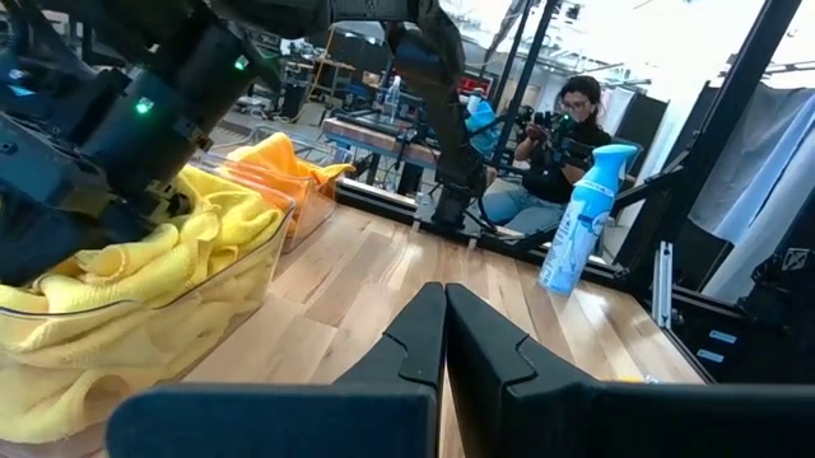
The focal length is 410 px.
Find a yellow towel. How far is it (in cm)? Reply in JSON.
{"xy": [80, 358], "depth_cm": 21.8}
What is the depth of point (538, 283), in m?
0.69
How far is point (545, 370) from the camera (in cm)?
6.3
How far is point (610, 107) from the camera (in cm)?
395.0
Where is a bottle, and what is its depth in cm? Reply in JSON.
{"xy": [581, 227], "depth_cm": 62.2}
